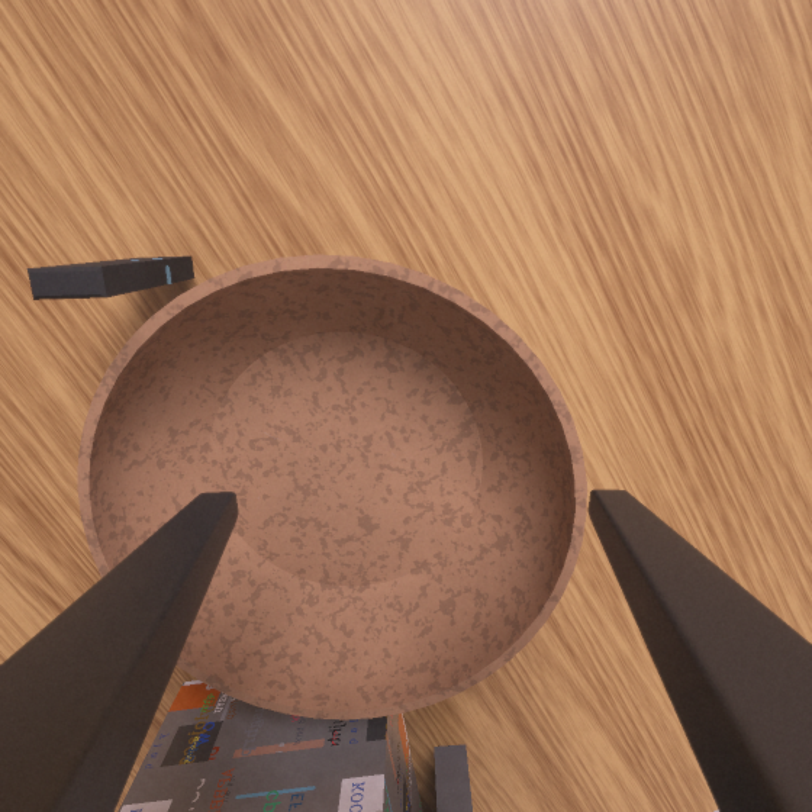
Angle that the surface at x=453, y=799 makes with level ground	90°
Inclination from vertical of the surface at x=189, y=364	41°
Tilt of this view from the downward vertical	17°
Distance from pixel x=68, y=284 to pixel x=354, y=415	81 mm
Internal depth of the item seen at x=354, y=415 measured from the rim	32 mm
